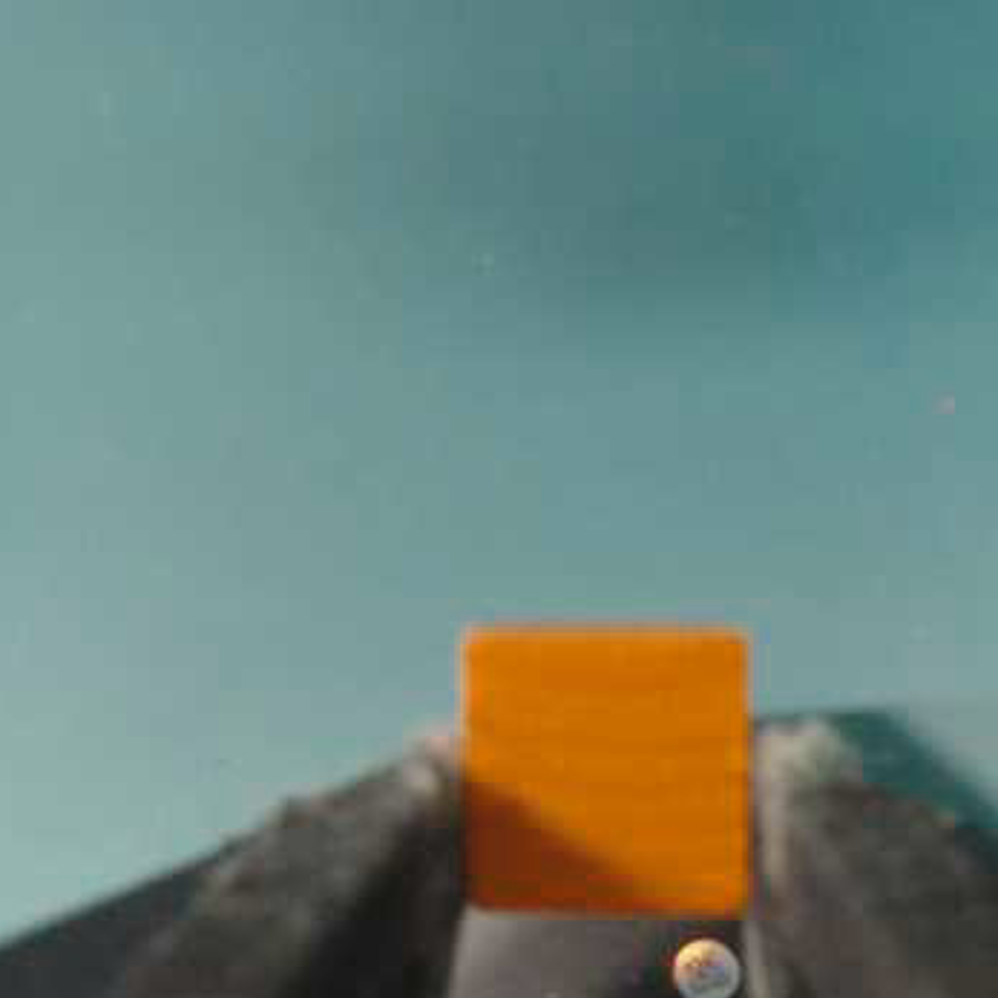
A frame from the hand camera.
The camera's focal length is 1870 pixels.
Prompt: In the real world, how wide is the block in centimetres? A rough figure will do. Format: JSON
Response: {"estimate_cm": 2}

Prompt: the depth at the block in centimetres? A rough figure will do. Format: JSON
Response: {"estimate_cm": 15}

